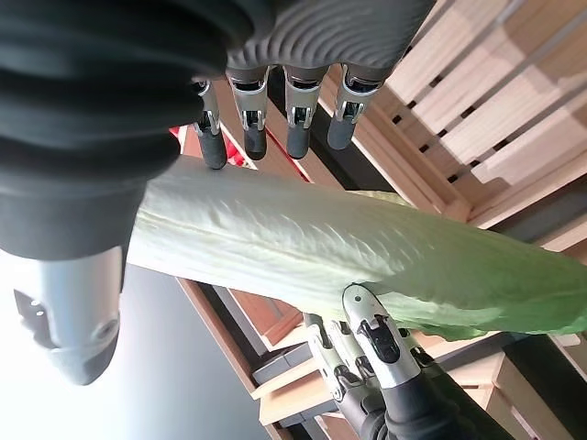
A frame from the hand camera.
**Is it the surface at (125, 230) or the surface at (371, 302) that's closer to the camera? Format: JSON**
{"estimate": "surface at (125, 230)"}

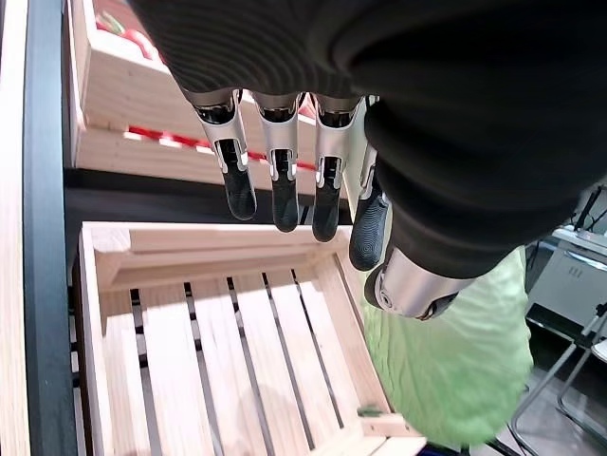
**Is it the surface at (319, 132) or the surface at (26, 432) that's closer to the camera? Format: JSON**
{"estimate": "surface at (319, 132)"}

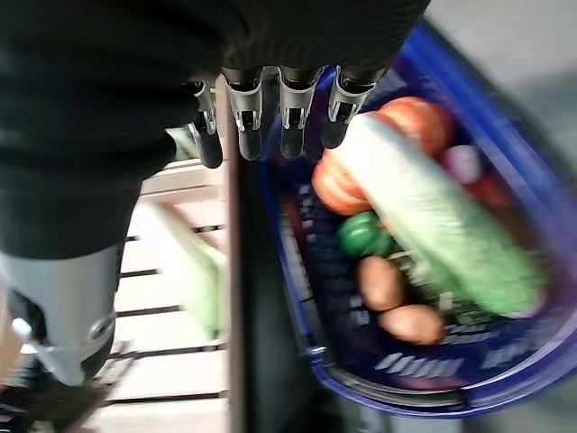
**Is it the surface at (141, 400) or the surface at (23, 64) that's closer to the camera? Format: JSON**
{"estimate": "surface at (23, 64)"}

